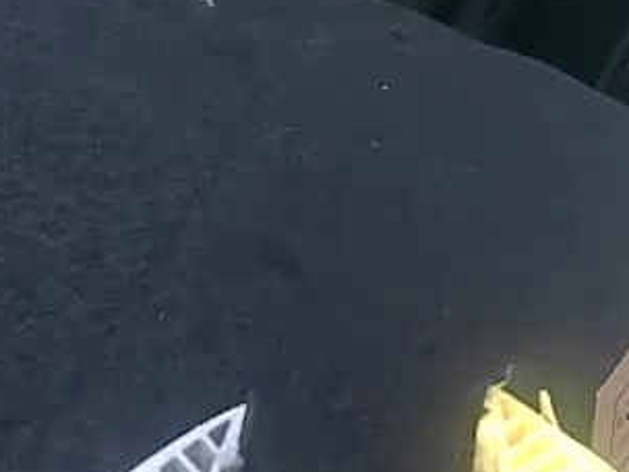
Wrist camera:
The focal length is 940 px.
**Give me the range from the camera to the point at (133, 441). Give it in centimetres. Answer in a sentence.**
Looking through the camera, the point at (133, 441) is about 21.5 cm away.

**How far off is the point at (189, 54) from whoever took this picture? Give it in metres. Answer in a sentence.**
The depth of the point at (189, 54) is 0.324 m.

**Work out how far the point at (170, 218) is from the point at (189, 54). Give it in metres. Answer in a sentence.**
From the point at (170, 218) to the point at (189, 54) it is 0.079 m.

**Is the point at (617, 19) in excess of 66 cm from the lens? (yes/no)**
Yes.

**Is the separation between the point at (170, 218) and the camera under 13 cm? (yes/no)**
No.

